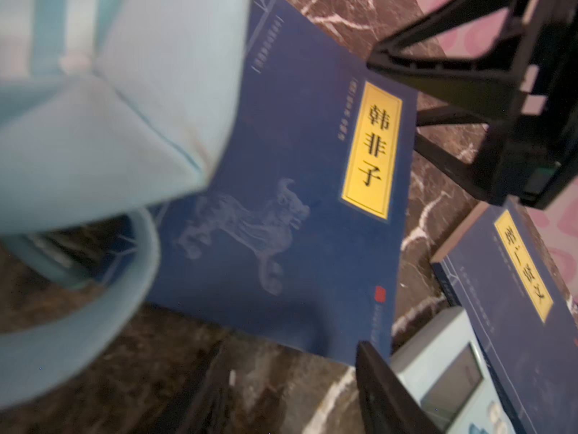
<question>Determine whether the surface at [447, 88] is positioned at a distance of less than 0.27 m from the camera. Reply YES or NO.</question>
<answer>YES</answer>
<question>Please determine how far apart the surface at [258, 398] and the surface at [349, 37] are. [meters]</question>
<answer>About 0.242 m, straight-line.</answer>
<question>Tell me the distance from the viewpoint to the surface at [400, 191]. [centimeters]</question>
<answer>The camera is 15.2 cm from the surface at [400, 191].</answer>
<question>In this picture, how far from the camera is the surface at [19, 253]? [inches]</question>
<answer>I'd say 3.1 in.</answer>
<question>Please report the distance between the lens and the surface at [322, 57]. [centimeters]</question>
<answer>Roughly 16.0 cm.</answer>
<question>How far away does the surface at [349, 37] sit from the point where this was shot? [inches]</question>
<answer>7.9 in or so.</answer>
